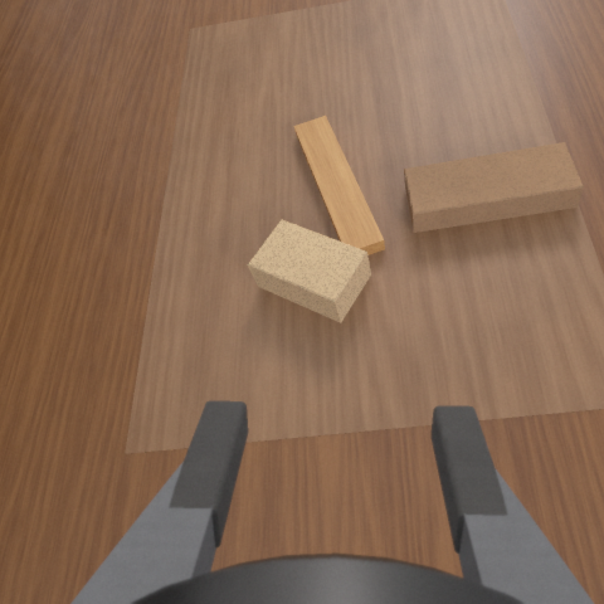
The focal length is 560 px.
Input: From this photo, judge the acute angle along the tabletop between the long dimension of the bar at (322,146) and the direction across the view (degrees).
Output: 74
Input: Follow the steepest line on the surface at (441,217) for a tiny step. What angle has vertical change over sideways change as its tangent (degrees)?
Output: 89
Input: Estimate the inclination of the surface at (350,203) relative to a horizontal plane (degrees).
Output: 0
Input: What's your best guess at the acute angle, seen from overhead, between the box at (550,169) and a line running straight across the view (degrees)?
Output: 3
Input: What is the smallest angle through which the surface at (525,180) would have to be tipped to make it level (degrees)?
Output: 0
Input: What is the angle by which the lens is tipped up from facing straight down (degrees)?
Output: 34
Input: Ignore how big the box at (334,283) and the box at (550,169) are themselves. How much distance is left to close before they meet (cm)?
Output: 4.0
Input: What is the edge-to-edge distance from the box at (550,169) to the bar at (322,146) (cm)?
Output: 2.1
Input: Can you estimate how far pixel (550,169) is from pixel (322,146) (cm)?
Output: 15.2
